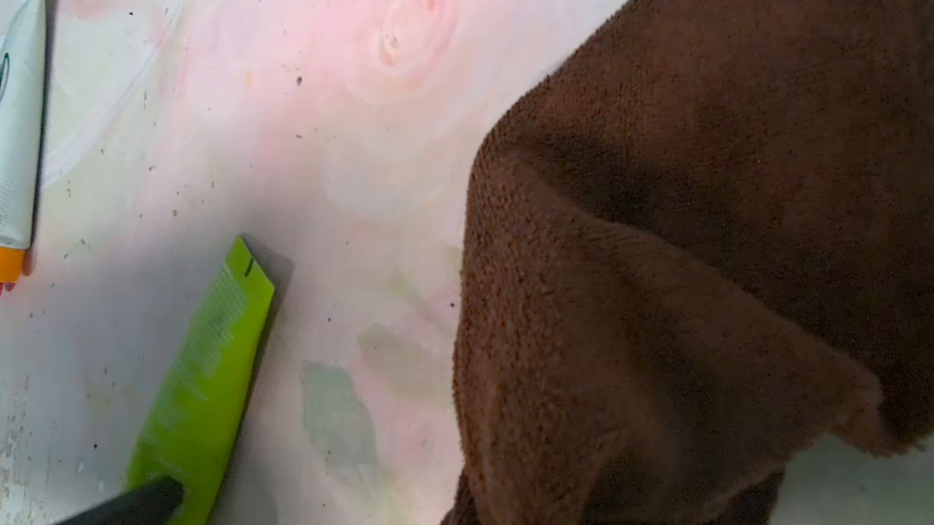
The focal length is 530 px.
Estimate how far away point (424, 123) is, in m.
0.17
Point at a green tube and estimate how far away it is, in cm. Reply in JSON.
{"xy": [185, 445], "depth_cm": 19.7}
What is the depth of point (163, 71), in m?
0.26
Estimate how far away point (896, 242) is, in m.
0.09
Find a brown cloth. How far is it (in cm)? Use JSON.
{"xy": [726, 285], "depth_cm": 9.1}
